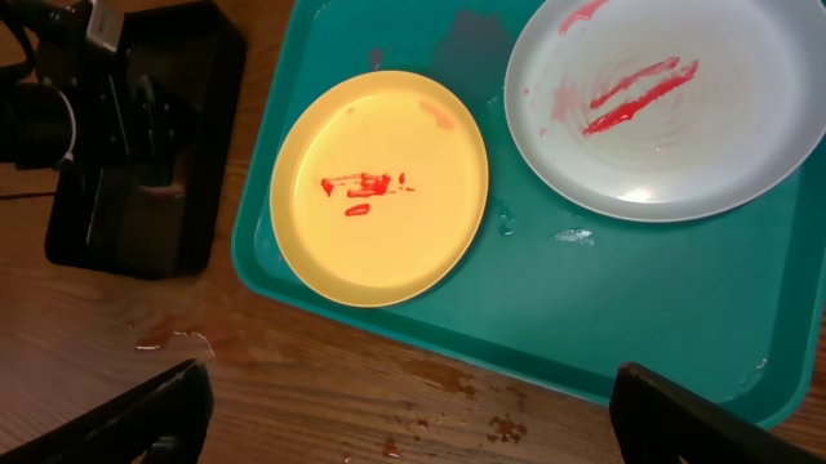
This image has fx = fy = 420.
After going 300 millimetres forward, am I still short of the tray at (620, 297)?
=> no
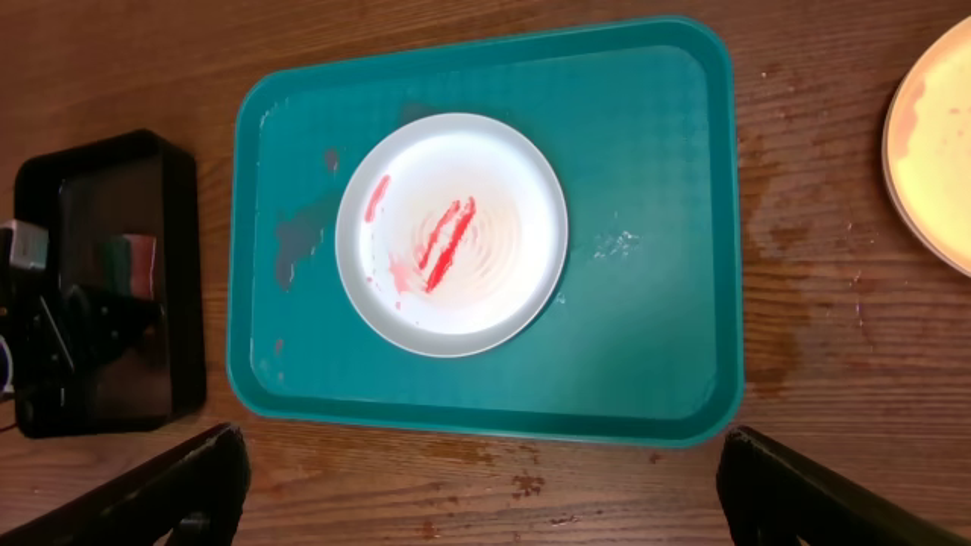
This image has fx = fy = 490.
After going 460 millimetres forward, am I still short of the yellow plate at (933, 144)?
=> no
